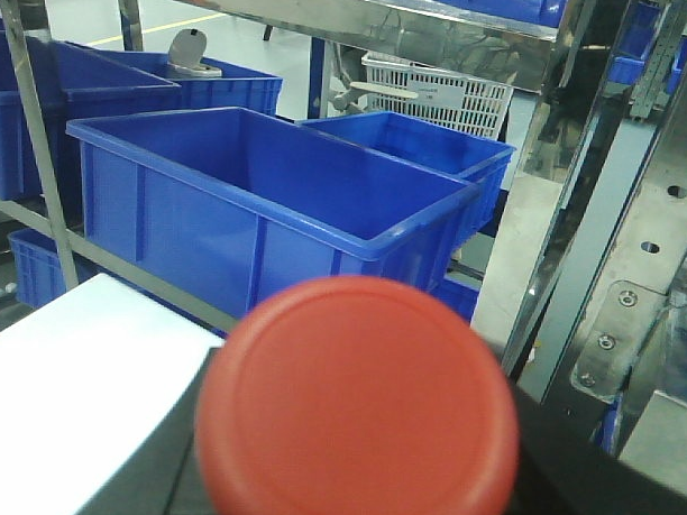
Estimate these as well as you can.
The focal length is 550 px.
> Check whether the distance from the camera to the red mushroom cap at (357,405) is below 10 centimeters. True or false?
true
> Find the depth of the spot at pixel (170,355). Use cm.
approximately 56.3 centimeters
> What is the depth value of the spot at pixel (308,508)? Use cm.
approximately 6.4 centimeters
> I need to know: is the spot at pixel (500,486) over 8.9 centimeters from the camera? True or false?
false
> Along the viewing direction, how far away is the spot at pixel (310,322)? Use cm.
approximately 7.8 centimeters
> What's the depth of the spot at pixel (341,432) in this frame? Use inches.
approximately 2.8 inches
